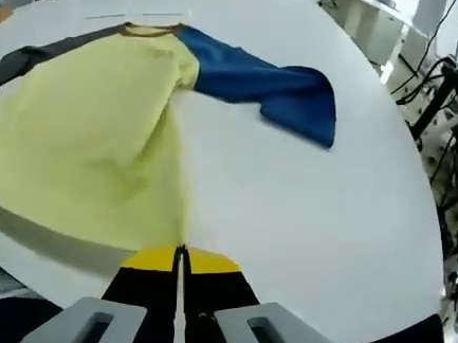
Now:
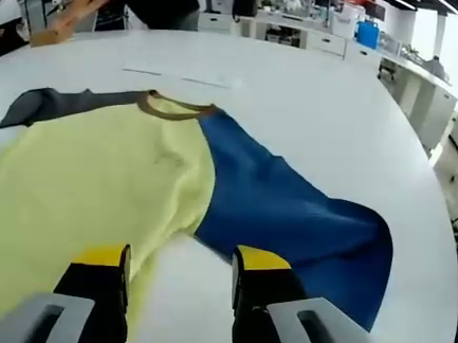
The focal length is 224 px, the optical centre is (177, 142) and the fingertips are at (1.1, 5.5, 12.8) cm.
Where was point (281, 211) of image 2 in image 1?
[248, 72]
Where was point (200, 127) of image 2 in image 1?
[176, 37]
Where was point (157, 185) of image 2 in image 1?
[157, 70]
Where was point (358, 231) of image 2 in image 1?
[305, 78]
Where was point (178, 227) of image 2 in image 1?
[179, 85]
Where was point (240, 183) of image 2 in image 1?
[216, 61]
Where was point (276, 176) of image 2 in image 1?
[239, 57]
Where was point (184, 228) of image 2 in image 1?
[184, 86]
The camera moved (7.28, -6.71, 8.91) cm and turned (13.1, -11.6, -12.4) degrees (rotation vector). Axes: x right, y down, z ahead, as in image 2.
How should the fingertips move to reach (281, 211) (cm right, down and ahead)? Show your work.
Match in image 1: (248, 72)
Lens distortion: too large to triangulate
Depth by eye: about 18.3 cm
Right of the camera: about 9.6 cm
Down from the camera: about 6.3 cm
Offset = (right, down, depth) - fingertips = (9.6, 6.3, 18.3) - (1.1, 5.5, 12.8) = (8.5, 0.8, 5.5) cm
If I closed now, would that point be between the fingertips? no
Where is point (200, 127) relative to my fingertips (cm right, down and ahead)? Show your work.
Match in image 1: (176, 37)
Lens distortion: small
Corrected for the turn = (176, 37) rotated by (-13.1, 11.6, 12.4) degrees = (237, 99)
Disparity in x = 237 - 200 = 37 px
Pixels from centre = 237 - 177 = 60 px
Depth = (focal length * move right - pixels from centre * move ahead) / disparity = (224 * 7.28 - 60 * 8.91) / 37 = (1630.72 - 534.6) / 37 = 1096.12 / 37 = 29.6 cm
Right of the camera = (x - centre x) * depth / focal length = (200 - 177) * 29.6 / 224 = 3.0 cm
Down from the camera = (y - centre y) * depth / focal length = (127 - 142) * 29.6 / 224 = -2.0 cm
Offset = (right, down, depth) - fingertips = (3.0, -2.0, 29.6) - (1.1, 5.5, 12.8) = (1.9, -7.5, 16.8) cm
If I closed now, would that point be between the fingertips? no
